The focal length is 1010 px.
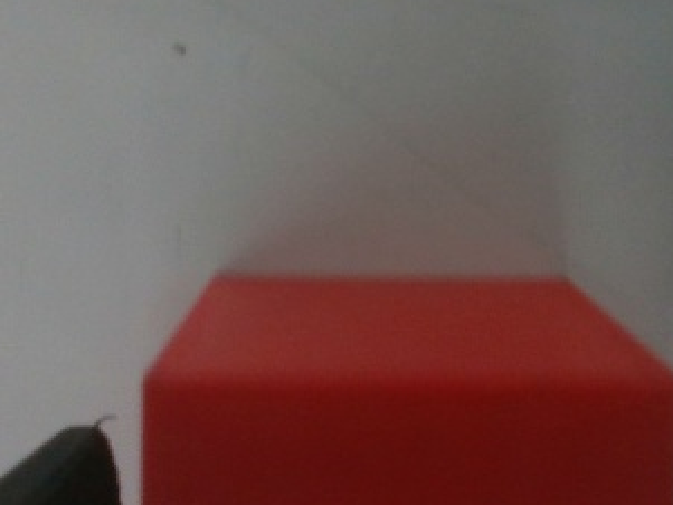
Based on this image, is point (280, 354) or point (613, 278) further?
point (613, 278)

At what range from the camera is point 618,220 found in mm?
147

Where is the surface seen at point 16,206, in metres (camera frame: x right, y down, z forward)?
(-0.045, -0.006, 0.145)

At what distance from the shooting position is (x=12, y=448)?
15.0cm

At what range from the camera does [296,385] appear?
0.105 metres

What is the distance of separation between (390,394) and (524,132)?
0.056 m

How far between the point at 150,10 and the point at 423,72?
39 mm

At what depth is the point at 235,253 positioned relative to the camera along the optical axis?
0.482 feet

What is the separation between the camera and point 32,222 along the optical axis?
0.478 ft

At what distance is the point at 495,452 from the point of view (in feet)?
0.346

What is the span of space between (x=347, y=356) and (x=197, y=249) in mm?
40

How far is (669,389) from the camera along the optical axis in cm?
11.6

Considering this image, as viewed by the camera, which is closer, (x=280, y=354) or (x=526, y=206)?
(x=280, y=354)

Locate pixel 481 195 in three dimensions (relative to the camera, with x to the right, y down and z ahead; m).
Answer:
(0.021, -0.008, 0.147)

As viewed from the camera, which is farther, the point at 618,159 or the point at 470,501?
the point at 618,159

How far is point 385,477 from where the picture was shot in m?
0.105

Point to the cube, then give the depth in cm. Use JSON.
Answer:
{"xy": [412, 459], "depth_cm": 10.5}

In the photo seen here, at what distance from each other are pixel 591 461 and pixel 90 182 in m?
0.079
